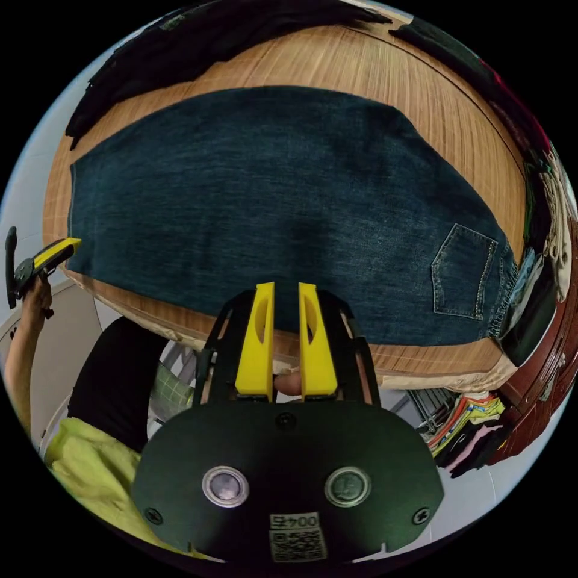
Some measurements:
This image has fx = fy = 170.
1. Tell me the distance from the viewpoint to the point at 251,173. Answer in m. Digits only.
0.153
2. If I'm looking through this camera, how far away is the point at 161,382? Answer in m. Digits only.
0.400
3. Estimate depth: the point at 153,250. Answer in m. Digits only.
0.182
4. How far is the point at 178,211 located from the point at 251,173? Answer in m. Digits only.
0.100
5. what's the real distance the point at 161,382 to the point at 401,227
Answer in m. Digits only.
0.685
